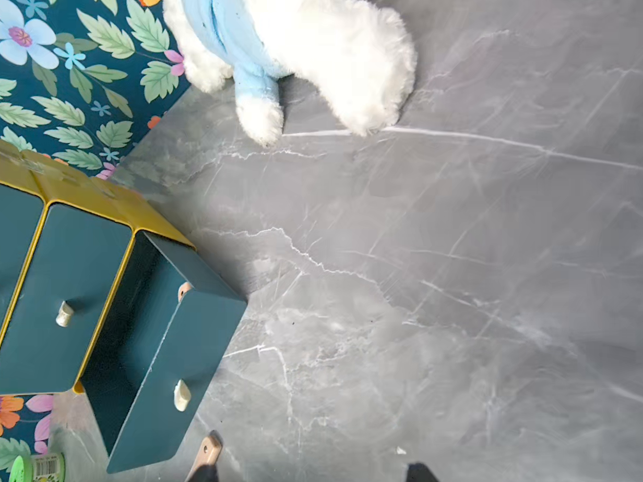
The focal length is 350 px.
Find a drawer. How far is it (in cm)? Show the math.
Pixel: (84, 242)
Opposite edges: (30, 393), (93, 214)
Size in pixels = √((93 − 30)² + (393 − 214)²) = 190 px
Physical size ≈ 18.2 cm
Distance from the camera = focal length × physical size / size in pixels = 350 × 18.2 / 190 = 33.5 cm
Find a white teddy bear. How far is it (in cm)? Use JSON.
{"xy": [255, 29], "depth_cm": 28.2}
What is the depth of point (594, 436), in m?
0.168
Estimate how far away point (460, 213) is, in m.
0.230
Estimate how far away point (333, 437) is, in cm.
25.6
